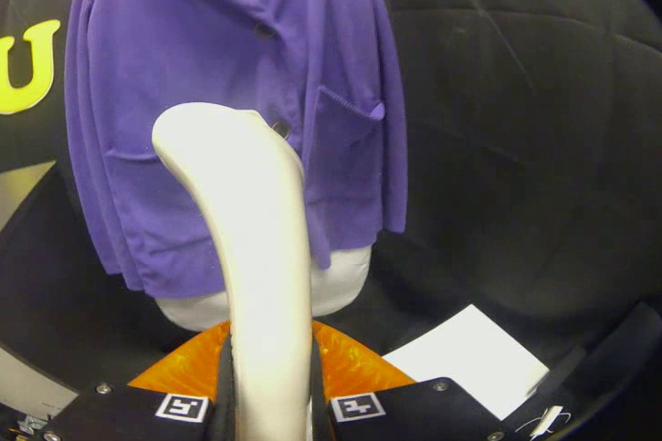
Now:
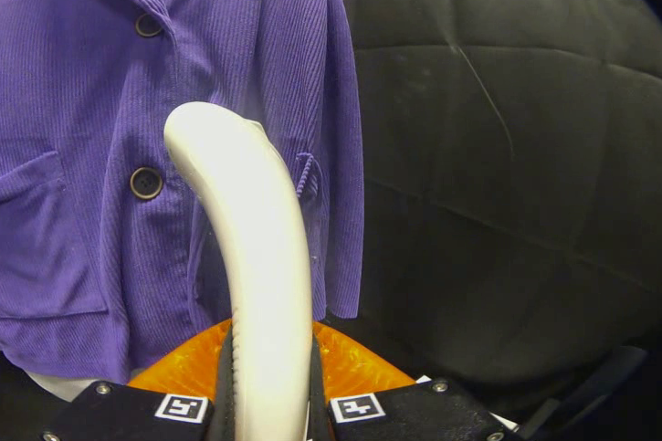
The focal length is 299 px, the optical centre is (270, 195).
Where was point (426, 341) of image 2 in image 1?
[472, 271]
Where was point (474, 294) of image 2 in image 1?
[511, 217]
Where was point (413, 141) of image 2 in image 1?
[454, 87]
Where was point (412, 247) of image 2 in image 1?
[458, 177]
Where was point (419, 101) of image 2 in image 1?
[457, 55]
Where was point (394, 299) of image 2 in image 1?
[444, 226]
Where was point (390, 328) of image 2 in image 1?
[440, 255]
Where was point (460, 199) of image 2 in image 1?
[494, 134]
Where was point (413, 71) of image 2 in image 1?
[450, 31]
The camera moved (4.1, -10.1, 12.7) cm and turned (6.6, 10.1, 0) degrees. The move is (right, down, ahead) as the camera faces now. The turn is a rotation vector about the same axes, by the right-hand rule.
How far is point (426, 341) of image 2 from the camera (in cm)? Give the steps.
In image 1: (472, 271)
Lens distortion: too large to triangulate
Estimated depth ≈ 52.9 cm
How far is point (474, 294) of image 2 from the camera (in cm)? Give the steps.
In image 1: (511, 217)
Lens distortion: too large to triangulate
Estimated depth ≈ 45.4 cm
